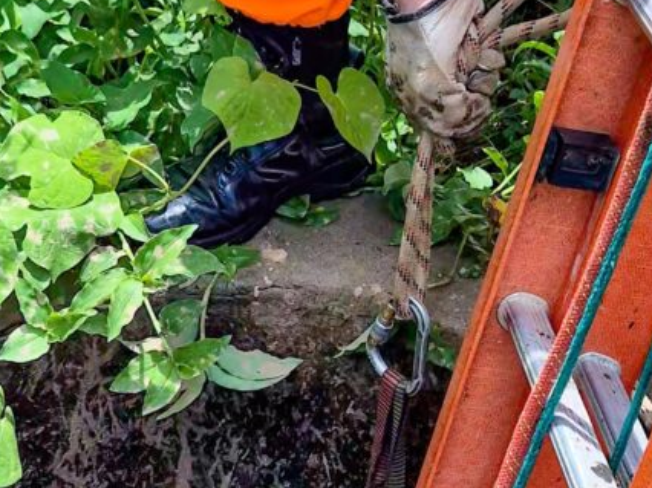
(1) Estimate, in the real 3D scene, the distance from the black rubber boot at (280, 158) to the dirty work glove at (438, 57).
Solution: approx 32.8 cm
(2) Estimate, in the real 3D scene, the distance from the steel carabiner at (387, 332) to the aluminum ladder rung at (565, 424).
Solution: approx 45.6 cm
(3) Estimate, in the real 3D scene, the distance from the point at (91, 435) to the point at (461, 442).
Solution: approx 51.9 cm
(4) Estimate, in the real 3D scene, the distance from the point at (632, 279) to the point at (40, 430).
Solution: approx 77.9 cm
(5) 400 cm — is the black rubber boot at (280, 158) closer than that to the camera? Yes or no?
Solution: yes
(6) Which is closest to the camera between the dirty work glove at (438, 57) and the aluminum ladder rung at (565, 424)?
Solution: The aluminum ladder rung, it seems.
